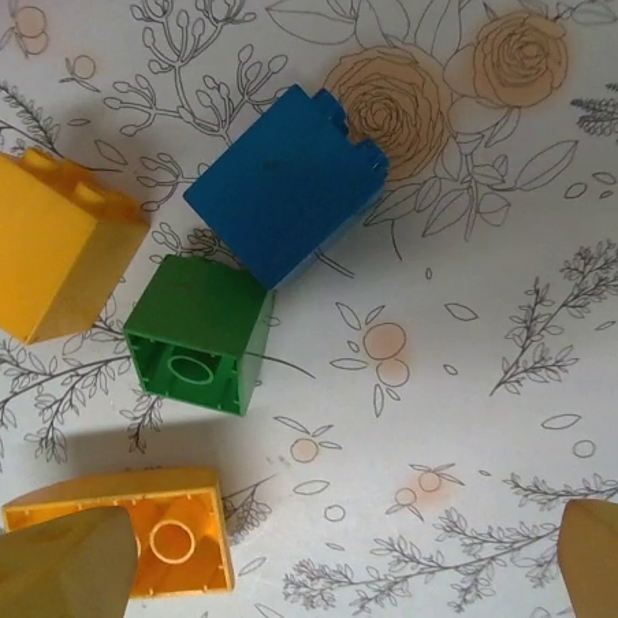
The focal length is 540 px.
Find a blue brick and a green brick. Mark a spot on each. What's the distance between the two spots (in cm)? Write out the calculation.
Blue brick: pixel (290, 187), depth ≈ 12.7 cm
Green brick: pixel (196, 328), depth ≈ 13.6 cm
Offset across the image ≈ 4.2 cm
Depth offset = 13.6 - 12.7 = 0.9 cm
Total distance = sqrt(offset across the image^2 + depth offset^2) = sqrt(4.2^2 + 0.9^2) = 4.3 cm
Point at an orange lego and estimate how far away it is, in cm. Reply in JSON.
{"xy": [38, 249], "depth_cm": 13.2}
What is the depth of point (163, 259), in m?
0.163
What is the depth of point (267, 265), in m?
0.130
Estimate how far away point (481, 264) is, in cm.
15.7
